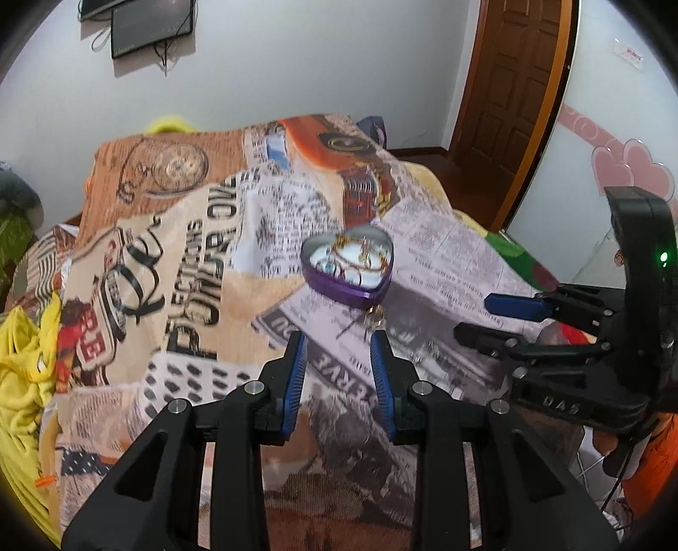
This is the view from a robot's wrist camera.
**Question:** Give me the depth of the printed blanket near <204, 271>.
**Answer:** The printed blanket near <204, 271> sits about 240 millimeters away.

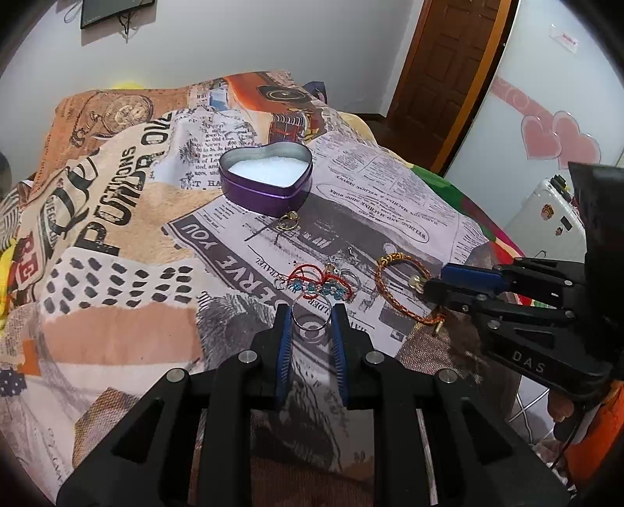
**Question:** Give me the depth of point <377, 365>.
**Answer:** Point <377, 365> sits about 73 millimeters away.

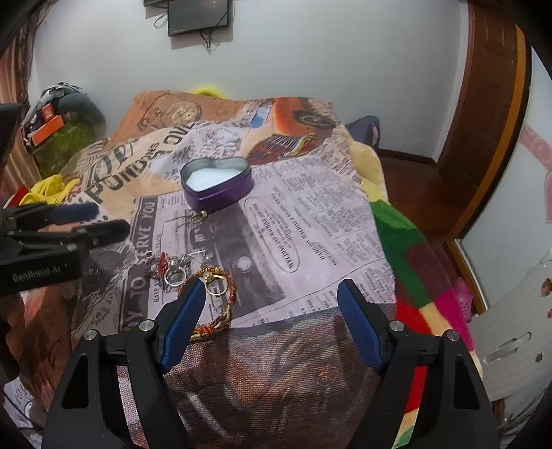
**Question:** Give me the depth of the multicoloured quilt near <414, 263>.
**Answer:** The multicoloured quilt near <414, 263> sits about 197 millimeters away.

